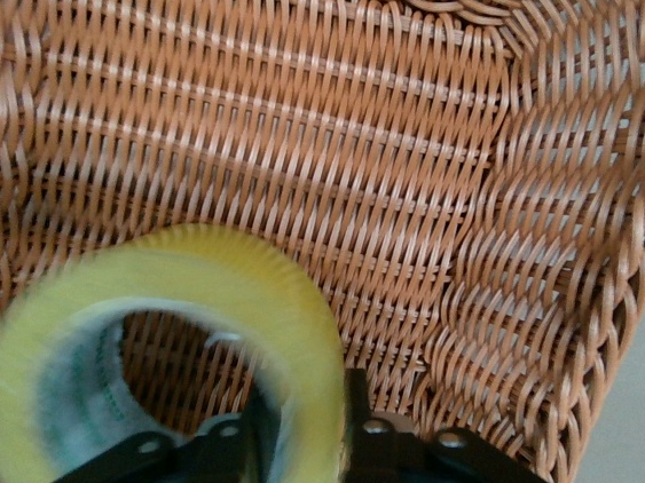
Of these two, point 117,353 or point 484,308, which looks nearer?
point 484,308

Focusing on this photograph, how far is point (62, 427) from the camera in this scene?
140mm

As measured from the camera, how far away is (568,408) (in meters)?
0.128

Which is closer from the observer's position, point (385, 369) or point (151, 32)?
point (151, 32)

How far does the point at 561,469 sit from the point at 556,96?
12.2 cm

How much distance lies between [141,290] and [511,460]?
100mm

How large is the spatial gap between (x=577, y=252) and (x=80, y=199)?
17.8 cm

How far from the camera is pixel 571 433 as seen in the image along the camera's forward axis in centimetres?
13.0

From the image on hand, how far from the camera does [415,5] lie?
0.157 m

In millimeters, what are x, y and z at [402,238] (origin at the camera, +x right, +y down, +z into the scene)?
(32, -1, 176)

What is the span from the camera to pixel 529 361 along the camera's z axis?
0.459ft

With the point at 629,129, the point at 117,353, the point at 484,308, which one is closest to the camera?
the point at 629,129

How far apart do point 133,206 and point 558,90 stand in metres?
0.163

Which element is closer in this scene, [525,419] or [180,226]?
[525,419]

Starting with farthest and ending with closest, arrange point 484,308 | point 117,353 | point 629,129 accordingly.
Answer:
point 117,353 > point 484,308 > point 629,129

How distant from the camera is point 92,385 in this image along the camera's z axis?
16.0cm

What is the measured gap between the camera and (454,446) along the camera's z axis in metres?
0.106

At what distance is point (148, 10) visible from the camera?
16.1 cm

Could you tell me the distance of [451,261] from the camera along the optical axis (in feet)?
0.586

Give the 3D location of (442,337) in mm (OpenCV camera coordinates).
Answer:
(48, 38, 176)

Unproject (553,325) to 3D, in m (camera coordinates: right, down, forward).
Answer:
(0.072, 0.026, 0.135)

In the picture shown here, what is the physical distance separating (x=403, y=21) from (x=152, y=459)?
0.523ft

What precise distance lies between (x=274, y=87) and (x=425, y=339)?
11.7cm
